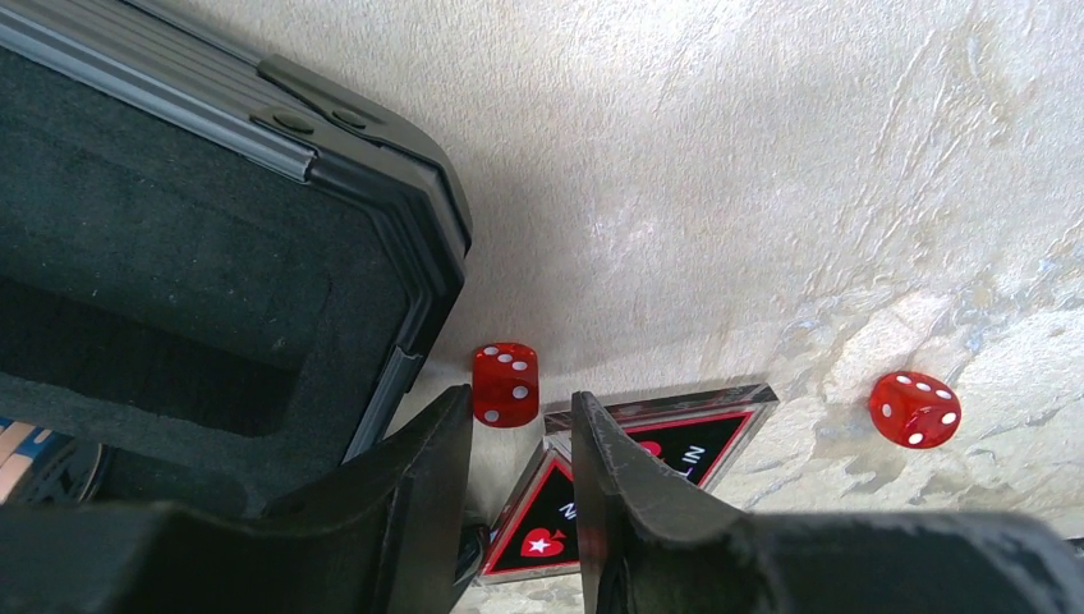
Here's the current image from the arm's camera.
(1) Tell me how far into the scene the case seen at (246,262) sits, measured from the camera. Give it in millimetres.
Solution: 109 millimetres
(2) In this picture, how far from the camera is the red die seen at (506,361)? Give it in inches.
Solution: 6.0 inches
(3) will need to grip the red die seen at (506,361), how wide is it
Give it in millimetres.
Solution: 17 millimetres
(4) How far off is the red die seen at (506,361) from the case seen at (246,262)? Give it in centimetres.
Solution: 7.0 centimetres
